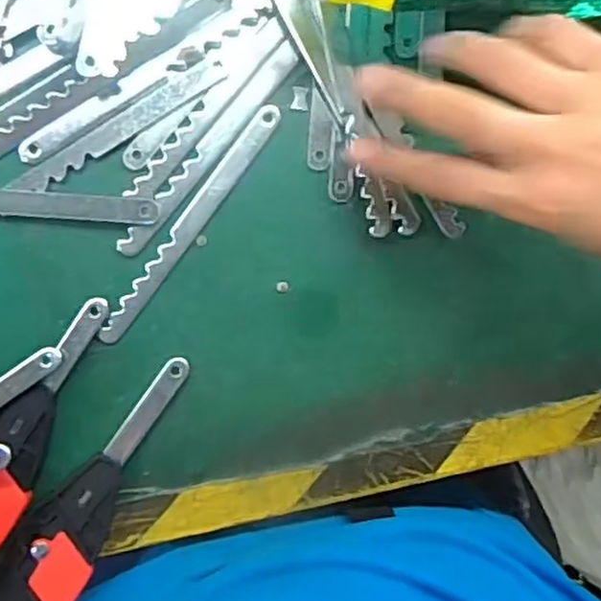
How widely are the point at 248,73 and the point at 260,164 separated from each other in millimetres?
46

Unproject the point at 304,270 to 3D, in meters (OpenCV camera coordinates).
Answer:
(0.001, -0.015, 0.366)

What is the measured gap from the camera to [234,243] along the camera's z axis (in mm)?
362

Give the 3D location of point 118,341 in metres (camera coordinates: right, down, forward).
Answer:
(-0.095, 0.022, 0.352)

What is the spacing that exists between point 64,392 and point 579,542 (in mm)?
798

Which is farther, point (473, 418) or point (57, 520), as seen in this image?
point (473, 418)

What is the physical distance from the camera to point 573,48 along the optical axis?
302mm

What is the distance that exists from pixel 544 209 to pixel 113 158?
206 millimetres

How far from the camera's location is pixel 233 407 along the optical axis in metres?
0.361

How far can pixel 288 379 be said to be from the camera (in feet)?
1.197

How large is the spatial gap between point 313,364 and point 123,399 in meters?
0.102

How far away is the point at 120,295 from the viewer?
351 mm

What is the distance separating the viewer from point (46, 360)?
33.3 centimetres

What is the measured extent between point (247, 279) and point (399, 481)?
0.138 meters

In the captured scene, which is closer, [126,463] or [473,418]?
[126,463]

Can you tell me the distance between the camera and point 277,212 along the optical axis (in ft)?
1.198

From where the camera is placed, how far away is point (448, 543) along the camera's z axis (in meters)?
0.361

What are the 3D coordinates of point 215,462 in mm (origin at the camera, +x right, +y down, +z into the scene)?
(-45, 86, 359)

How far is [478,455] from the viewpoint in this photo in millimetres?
387

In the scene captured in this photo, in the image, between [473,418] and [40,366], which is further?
[473,418]

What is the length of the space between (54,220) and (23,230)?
1.6cm
